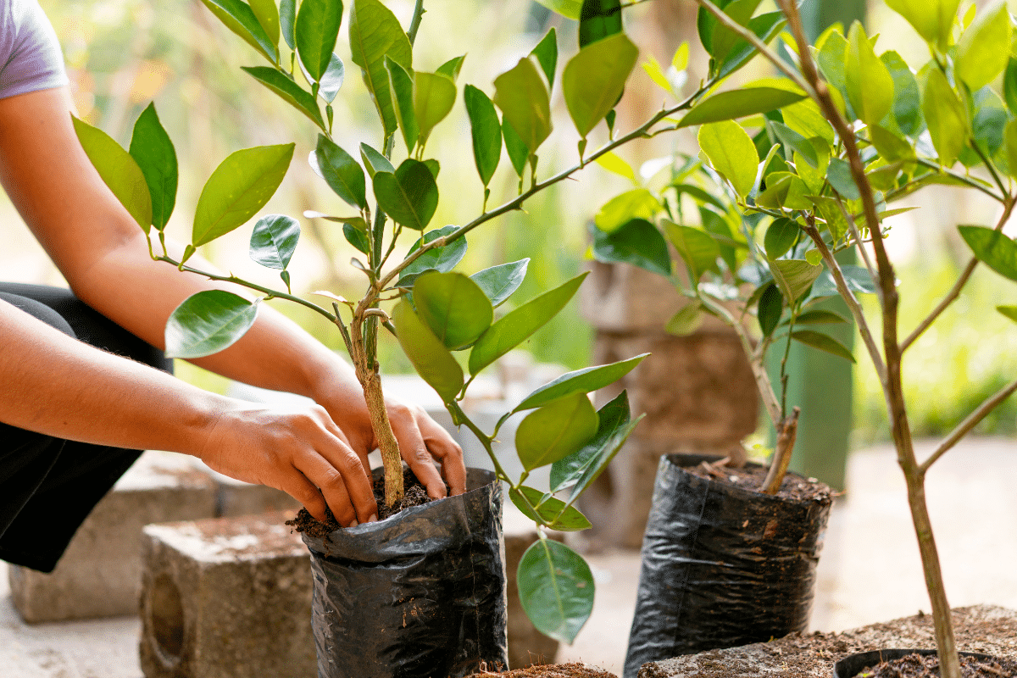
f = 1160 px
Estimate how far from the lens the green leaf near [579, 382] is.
Approximately 86.6 cm.

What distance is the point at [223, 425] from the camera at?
Approximately 93.6 cm.

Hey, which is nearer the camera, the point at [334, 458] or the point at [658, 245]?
The point at [334, 458].

